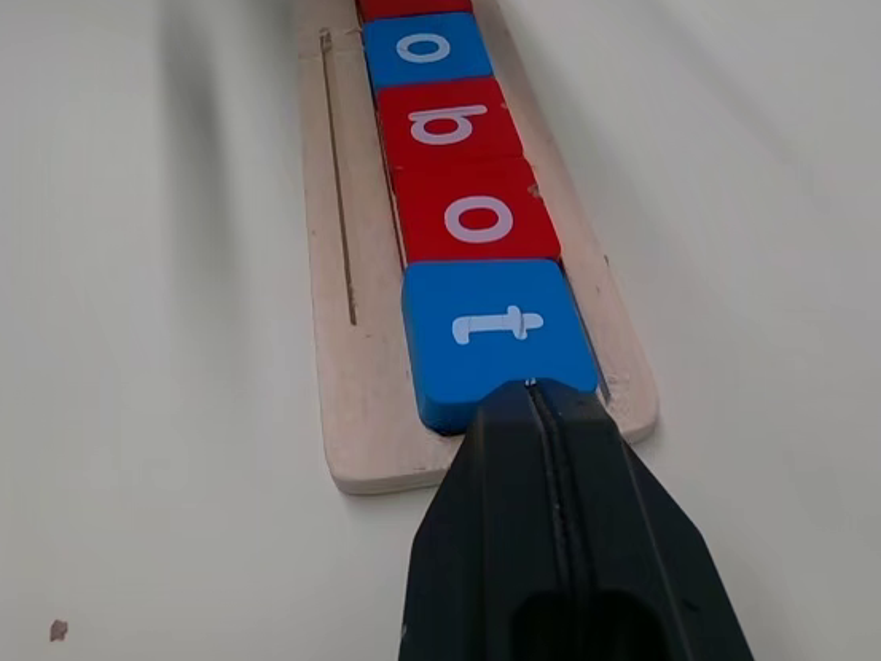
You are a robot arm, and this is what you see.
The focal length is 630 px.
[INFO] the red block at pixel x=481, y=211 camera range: 5 inches.
